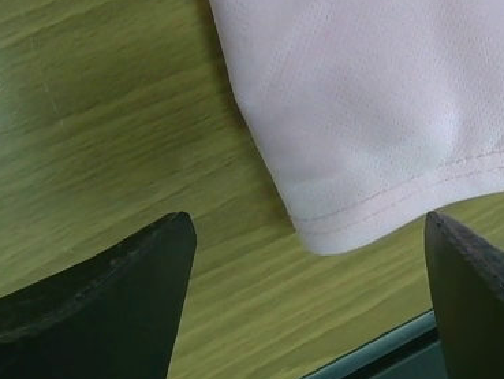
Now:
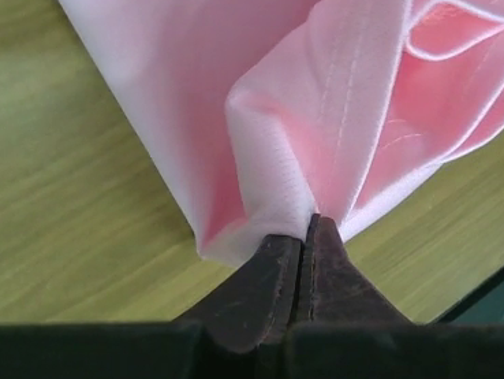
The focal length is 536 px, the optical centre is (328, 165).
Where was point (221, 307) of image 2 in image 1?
on the gripper
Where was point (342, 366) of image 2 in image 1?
on the gripper
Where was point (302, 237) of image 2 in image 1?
on the gripper
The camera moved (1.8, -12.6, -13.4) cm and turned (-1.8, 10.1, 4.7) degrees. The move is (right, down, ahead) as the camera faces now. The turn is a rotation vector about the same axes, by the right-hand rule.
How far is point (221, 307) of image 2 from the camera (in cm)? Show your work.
In image 1: it moves with the camera, so can't triangulate
Estimated depth ≈ 8.2 cm
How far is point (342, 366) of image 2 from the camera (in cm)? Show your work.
In image 1: it moves with the camera, so can't triangulate
Estimated depth ≈ 3.2 cm
